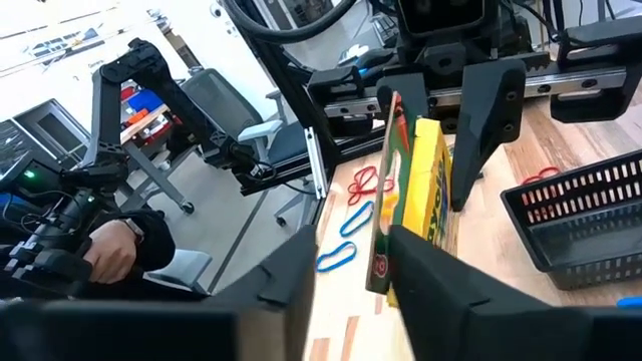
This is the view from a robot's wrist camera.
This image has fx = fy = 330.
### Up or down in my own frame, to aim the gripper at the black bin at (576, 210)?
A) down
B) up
A

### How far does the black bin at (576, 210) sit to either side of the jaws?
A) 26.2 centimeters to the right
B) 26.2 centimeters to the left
A

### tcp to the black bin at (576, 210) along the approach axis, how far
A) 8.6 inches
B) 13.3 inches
A

